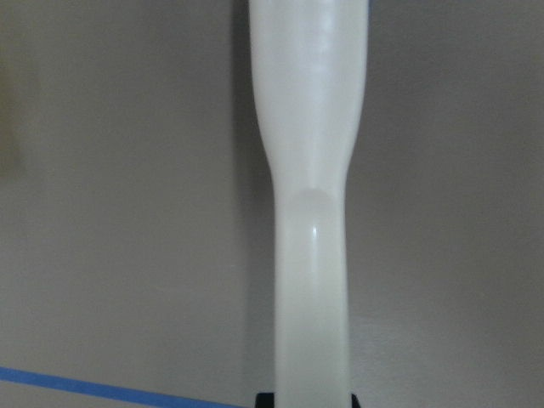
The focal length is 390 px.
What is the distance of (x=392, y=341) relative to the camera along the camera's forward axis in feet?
0.780

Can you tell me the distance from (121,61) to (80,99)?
0.033 metres

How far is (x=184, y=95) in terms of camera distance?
0.217 m

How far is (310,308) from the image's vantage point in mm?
118

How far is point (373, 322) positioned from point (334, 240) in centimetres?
13.8

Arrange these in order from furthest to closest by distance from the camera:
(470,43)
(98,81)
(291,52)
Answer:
(98,81) > (470,43) > (291,52)

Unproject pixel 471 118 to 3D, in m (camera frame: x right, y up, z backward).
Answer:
(0.104, 0.044, -0.206)

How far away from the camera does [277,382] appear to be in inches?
4.59

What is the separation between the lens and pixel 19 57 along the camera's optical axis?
0.221 meters

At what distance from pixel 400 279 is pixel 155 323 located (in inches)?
6.03

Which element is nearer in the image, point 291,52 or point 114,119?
point 291,52

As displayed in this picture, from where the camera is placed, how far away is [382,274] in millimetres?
229

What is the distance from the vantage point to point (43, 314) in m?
0.255

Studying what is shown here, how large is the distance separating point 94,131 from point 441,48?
19.4cm

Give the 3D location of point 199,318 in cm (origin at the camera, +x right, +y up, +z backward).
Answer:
(-4.6, -7.2, -24.5)

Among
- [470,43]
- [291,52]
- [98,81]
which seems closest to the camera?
[291,52]

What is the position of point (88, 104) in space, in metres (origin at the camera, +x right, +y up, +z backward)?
(-0.104, 0.056, -0.223)

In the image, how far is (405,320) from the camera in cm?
23.4

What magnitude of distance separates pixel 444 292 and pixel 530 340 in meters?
0.059

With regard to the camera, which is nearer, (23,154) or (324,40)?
(324,40)

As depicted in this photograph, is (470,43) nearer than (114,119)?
Yes

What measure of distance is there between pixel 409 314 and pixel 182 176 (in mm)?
156

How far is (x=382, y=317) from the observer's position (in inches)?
9.25
